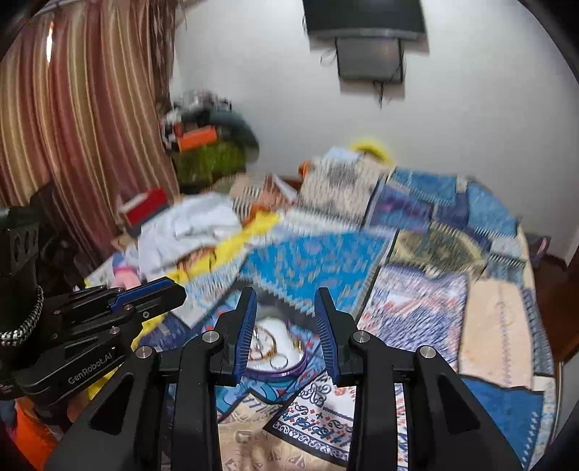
Input: What's the 3D distance the surface at <256, 168> to the green cloth near <206, 159>?
Output: 0.529 m
Input: Report the depth value at the green cloth near <206, 159>.
Output: 1.439 m
Input: Give me the range from the camera to the surface at <179, 224>.
Output: 0.794 m
Input: What distance is the surface at <329, 273> from the camera at?
Output: 0.368 m
Input: Please tell me the depth of the surface at <173, 188> as seen from the camera.
Output: 1.678 m
Input: In this picture, how far from the camera is the surface at <418, 300>?
Output: 0.278 m
